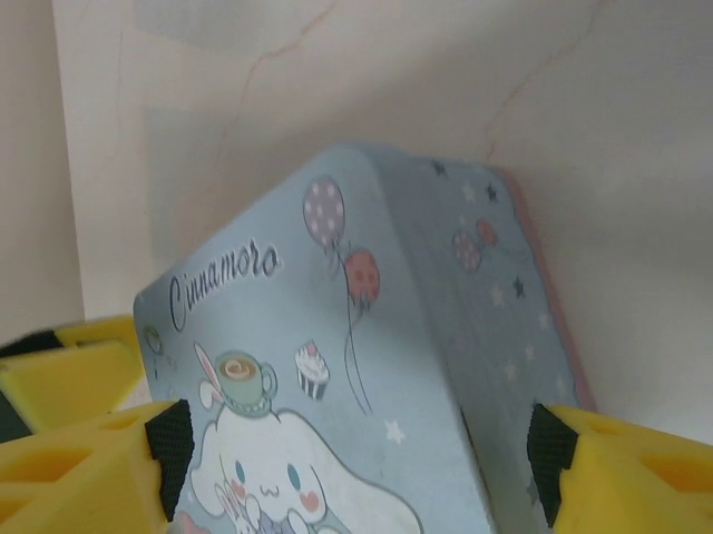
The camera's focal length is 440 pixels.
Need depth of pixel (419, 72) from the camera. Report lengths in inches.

6.8 in

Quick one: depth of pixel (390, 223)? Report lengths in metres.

0.097 m

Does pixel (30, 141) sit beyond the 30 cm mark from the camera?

yes

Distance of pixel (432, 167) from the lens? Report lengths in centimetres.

11.8 cm

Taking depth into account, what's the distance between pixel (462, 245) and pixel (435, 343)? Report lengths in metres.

0.033 m

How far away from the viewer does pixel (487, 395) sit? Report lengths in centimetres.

9.9 cm

